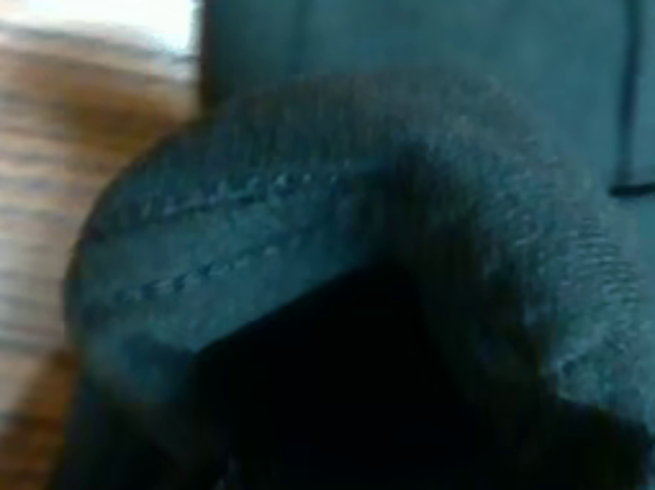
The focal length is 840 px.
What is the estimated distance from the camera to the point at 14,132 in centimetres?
14.1

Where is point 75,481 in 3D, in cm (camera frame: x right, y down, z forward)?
(-4.4, 4.1, 15.2)

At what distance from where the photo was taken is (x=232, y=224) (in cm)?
9.1

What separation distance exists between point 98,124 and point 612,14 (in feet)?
0.34

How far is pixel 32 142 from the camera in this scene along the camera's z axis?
143 millimetres

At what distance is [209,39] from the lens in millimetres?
147

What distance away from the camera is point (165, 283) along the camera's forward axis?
0.312 ft

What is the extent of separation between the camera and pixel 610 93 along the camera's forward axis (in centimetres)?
16.8

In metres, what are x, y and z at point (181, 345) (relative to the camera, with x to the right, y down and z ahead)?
(-0.017, 0.012, 0.100)

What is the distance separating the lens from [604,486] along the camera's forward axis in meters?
0.07

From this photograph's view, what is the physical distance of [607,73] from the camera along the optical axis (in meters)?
0.17

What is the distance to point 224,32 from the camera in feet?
0.48

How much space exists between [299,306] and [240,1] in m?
0.07

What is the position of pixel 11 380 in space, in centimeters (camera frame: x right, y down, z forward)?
(-5.4, 2.3, 15.1)
